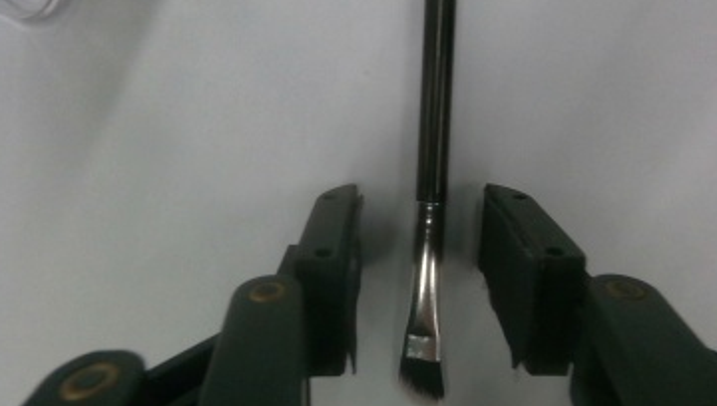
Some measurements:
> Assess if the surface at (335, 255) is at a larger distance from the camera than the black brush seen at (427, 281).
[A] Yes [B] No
B
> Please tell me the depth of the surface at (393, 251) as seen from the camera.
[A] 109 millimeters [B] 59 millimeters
A
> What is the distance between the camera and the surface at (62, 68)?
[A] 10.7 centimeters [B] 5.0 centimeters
A
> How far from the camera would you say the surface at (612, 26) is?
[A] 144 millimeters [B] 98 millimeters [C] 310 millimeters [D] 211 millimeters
B
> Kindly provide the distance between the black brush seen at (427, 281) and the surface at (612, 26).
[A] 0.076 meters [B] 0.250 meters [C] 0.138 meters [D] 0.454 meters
A
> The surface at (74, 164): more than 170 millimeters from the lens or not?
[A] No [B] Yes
A
